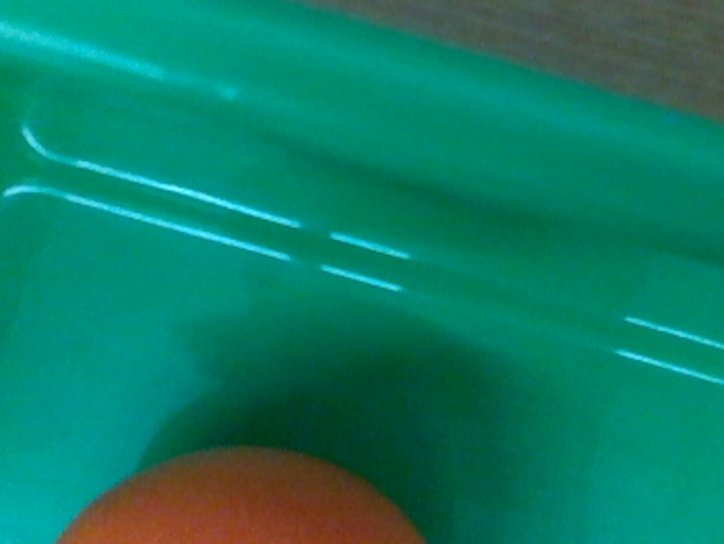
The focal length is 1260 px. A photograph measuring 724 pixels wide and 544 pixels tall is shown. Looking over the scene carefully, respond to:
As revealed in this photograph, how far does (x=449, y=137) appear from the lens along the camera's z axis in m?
0.114

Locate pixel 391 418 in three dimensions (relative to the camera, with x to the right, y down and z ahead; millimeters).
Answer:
(6, 28, 245)

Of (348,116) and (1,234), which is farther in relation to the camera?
(1,234)

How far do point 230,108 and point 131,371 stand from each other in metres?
0.139

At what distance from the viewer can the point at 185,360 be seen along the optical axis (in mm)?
246

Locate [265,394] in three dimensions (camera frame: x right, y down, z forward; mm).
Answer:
(-18, 23, 246)

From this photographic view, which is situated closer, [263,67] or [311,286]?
[263,67]

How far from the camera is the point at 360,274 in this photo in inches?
9.57

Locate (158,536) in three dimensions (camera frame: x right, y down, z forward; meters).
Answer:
(-0.030, 0.039, 0.191)

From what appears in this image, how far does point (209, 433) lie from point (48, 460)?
0.031 m

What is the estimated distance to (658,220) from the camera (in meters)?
0.114

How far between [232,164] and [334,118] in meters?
0.126

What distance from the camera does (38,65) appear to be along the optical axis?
0.117 m

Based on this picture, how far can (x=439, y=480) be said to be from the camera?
24.6cm

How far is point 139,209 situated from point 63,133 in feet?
0.066

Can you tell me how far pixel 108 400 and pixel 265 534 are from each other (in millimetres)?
68

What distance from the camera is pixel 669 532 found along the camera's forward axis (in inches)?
9.63

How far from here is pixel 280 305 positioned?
0.802 ft

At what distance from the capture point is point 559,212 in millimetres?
117

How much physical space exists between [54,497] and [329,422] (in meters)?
0.055

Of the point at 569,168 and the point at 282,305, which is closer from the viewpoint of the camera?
the point at 569,168
